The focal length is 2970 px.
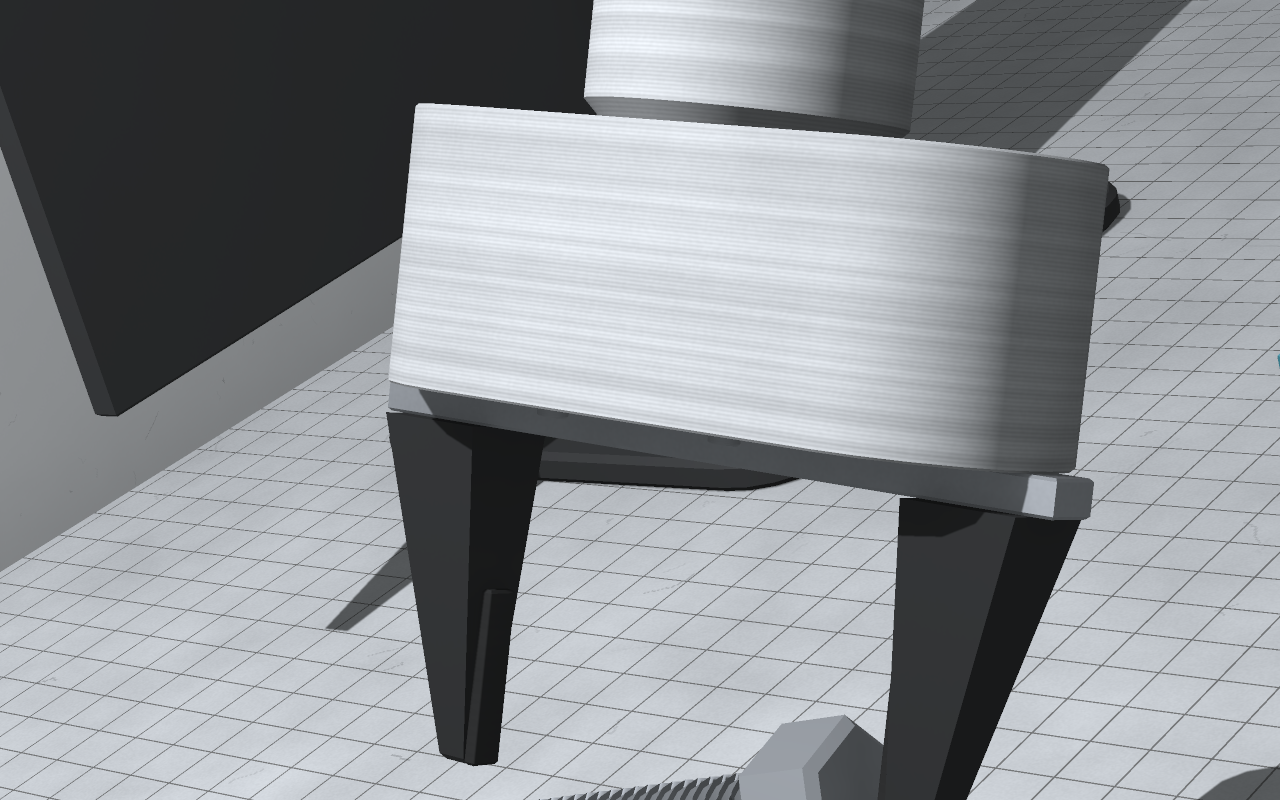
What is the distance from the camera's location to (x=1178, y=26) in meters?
1.167

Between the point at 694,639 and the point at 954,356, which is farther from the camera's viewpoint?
the point at 694,639

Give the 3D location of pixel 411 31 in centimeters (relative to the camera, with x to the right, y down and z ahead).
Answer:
(-6.4, -10.3, 83.2)

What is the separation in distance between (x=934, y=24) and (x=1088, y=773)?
647 millimetres

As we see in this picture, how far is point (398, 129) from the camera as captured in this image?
0.829 metres

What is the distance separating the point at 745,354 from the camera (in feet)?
1.412

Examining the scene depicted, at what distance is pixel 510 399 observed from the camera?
459 mm

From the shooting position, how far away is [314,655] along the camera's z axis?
0.829 m

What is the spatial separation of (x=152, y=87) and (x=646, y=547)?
0.632ft

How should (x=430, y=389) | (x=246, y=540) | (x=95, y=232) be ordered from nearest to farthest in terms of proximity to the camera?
(x=430, y=389)
(x=95, y=232)
(x=246, y=540)

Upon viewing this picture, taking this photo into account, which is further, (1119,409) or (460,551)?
(1119,409)

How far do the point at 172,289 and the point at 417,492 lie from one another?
0.935 ft

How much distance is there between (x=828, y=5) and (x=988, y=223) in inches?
1.79

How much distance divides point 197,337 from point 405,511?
287 millimetres

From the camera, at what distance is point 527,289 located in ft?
1.500

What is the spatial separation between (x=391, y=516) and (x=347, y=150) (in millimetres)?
142

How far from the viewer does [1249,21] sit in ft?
3.768

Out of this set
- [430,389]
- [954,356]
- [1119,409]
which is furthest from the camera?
[1119,409]

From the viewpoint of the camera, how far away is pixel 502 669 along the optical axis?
0.495 meters

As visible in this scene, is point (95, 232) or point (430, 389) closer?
point (430, 389)

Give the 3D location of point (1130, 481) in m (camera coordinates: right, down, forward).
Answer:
(0.131, 0.022, 0.795)

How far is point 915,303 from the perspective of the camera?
1.366ft

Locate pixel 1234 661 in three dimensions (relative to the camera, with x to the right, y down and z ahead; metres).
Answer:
(0.138, 0.061, 0.691)
